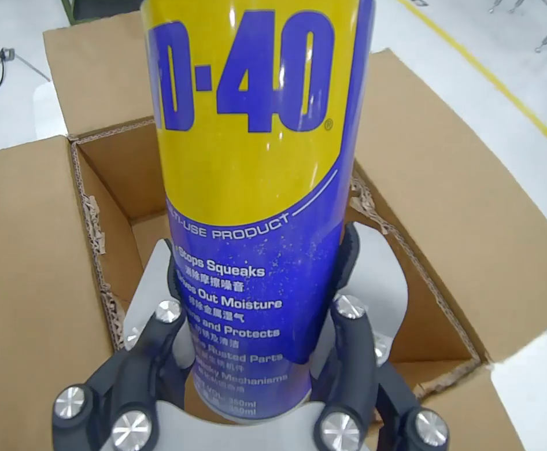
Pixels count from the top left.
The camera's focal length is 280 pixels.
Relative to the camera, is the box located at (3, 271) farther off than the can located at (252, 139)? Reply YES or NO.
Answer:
YES
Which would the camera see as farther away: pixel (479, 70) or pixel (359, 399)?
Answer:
pixel (479, 70)
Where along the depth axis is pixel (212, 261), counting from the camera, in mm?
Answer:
81 mm
